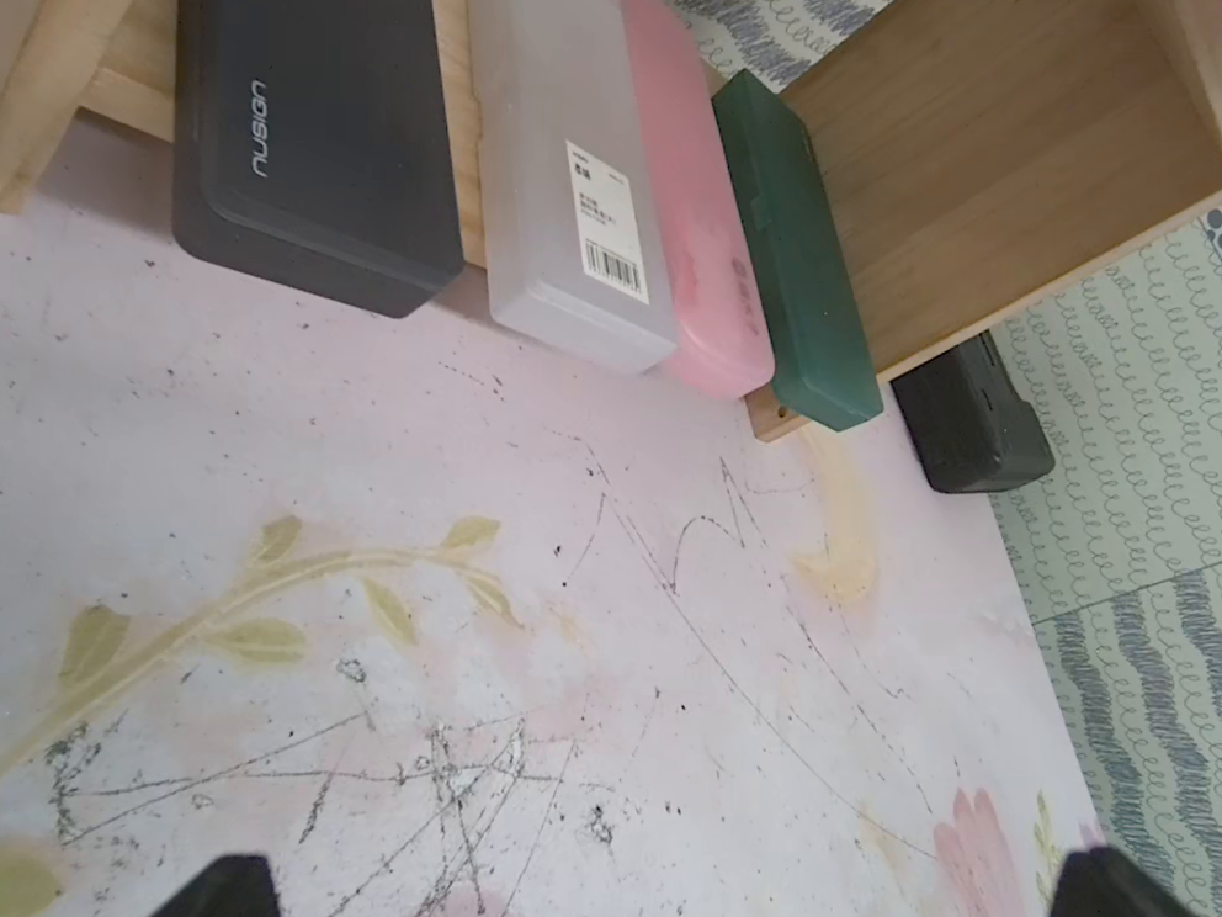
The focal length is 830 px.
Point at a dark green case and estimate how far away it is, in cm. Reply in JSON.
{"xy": [824, 383], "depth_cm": 40.4}
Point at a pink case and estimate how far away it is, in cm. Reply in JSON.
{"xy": [718, 307], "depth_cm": 35.5}
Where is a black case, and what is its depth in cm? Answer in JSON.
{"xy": [315, 199], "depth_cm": 20.4}
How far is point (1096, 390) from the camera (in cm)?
85.2
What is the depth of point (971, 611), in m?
0.67
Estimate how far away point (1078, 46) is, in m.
0.42
